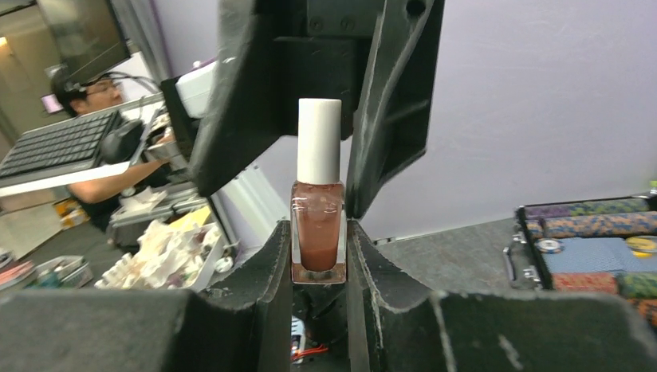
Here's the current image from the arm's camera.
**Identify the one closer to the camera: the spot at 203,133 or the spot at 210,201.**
The spot at 203,133.

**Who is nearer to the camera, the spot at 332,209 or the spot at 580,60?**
The spot at 332,209.

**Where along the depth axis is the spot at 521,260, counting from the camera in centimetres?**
57.6 centimetres.

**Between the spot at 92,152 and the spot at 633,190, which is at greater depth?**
The spot at 633,190.

